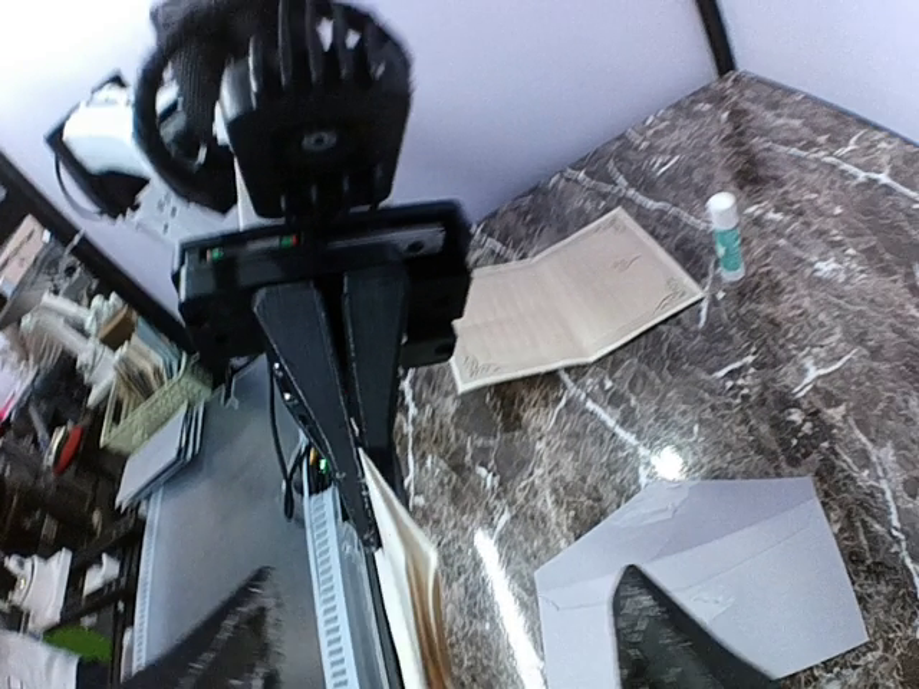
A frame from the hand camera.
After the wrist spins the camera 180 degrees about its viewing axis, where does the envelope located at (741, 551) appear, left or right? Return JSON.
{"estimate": "left"}

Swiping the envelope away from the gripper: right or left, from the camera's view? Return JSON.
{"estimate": "right"}

